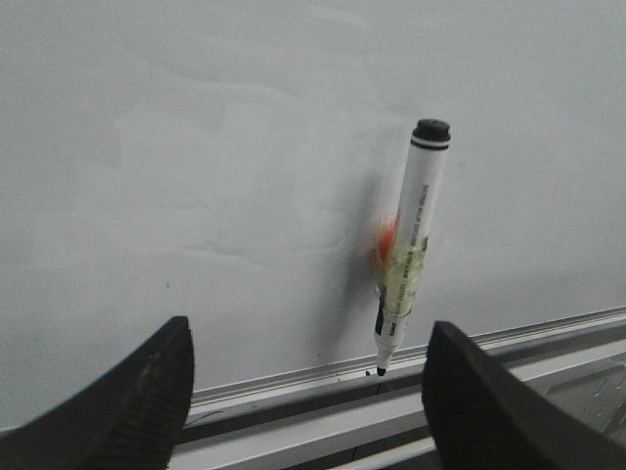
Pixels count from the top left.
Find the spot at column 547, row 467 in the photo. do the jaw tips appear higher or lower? higher
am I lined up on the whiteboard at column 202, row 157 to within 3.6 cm nope
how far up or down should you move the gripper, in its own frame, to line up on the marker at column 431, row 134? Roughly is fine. 0.04 m up
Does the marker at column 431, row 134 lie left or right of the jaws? right
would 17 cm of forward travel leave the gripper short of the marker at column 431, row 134 nope
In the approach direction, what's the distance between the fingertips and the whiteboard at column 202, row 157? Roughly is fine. 0.06 m
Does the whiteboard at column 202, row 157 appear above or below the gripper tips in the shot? above
